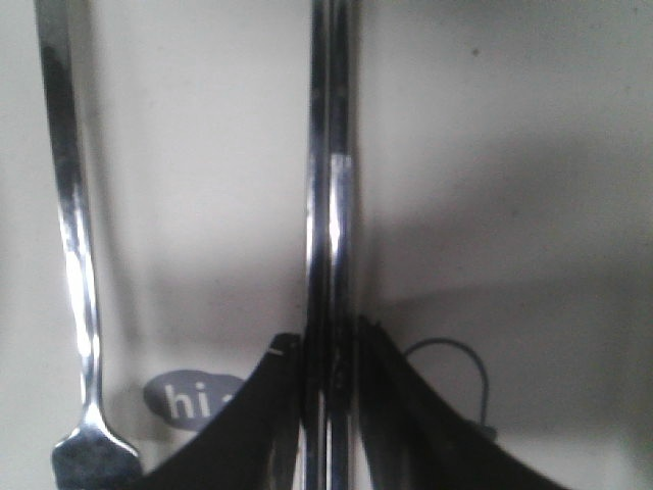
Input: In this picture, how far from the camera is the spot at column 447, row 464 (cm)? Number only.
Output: 6.5
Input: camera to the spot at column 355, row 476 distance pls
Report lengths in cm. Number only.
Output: 13.3
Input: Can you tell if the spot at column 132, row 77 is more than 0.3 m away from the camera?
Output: no
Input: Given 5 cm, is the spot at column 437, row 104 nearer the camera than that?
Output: no
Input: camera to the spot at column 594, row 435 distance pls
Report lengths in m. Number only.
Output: 0.124
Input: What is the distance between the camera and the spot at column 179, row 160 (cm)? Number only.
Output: 12.0
